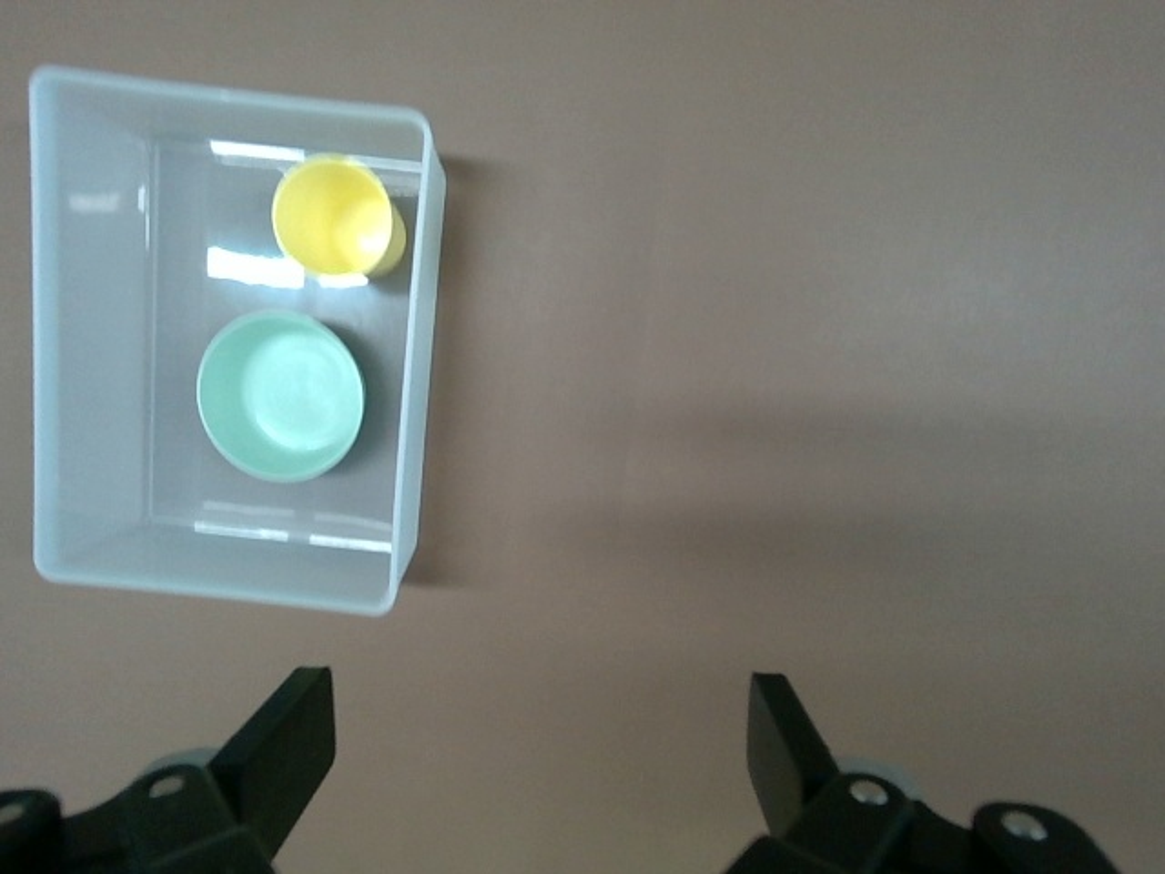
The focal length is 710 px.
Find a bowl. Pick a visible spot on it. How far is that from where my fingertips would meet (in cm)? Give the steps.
Where the fingertips would meet: pixel (543, 711), depth ≈ 16.4 cm
Bowl: pixel (283, 397), depth ≈ 55.2 cm
Ahead = object depth - fingertip depth = 55.2 - 16.4 = 38.8 cm
Right of the fingertips ≈ -22.9 cm
Down from the fingertips ≈ -9.9 cm
Straight-line distance = √(ahead² + right² + down²) = √(38.8² + (-22.9)² + (-9.9)²) = 46.1 cm
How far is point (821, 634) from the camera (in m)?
0.582
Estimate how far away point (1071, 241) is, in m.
0.536
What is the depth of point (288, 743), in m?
0.128
